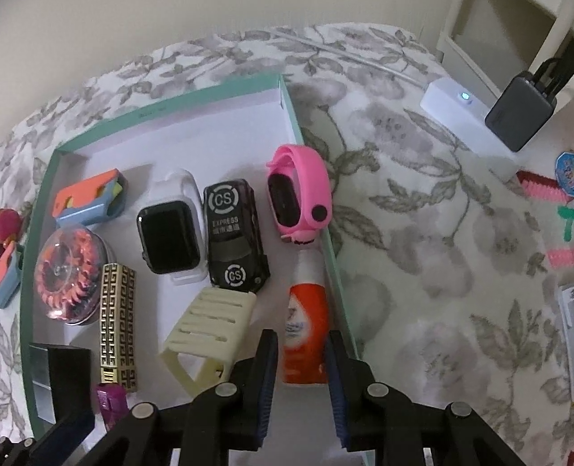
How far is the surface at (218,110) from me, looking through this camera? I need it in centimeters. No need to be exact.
approximately 22 centimeters
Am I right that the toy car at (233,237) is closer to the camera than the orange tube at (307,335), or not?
no
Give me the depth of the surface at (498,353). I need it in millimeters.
approximately 138 millimeters
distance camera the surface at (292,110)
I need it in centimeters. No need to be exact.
approximately 19 centimeters
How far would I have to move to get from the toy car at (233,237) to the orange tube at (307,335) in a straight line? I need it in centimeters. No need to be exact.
approximately 6 centimeters
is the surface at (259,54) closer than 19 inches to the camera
yes
